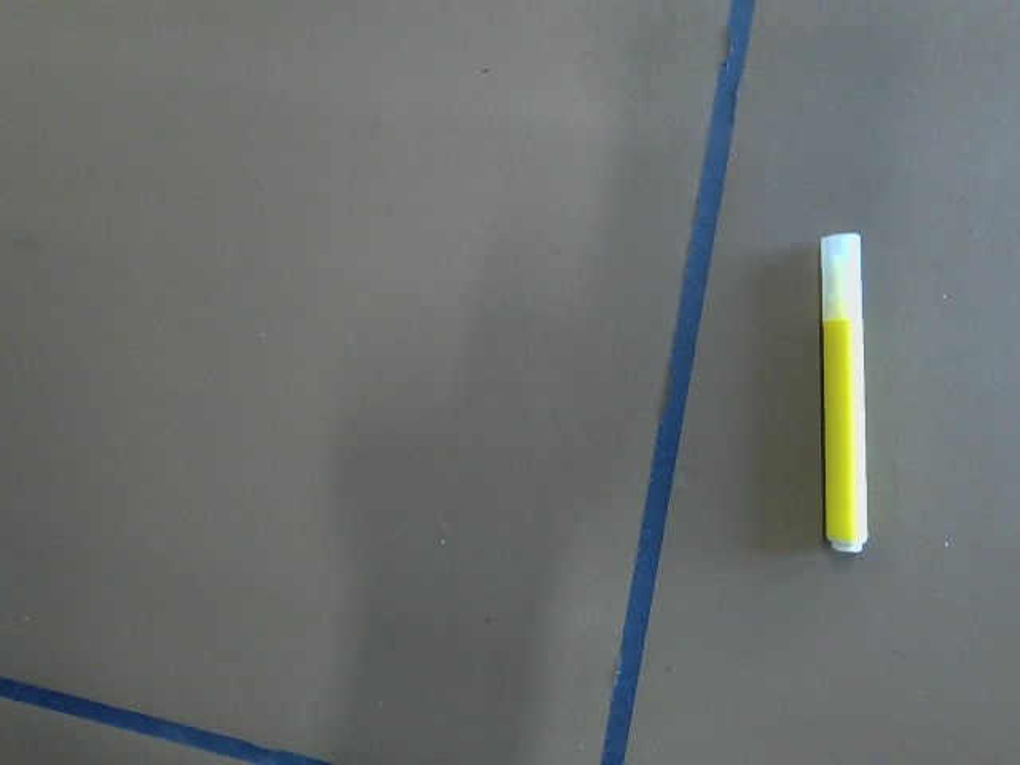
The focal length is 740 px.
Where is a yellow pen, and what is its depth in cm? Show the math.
Pixel: (840, 247)
Edges: (840, 235), (847, 552)
Apparent span = √((847 − 840)² + (552 − 235)²) = 317 px
Real span ≈ 13.3 cm
Depth = focal length × real span ÷ apparent span = 740 × 13.3 ÷ 317 = 31.0 cm
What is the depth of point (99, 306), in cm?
36.7
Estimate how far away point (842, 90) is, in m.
0.317
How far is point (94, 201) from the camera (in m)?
0.368
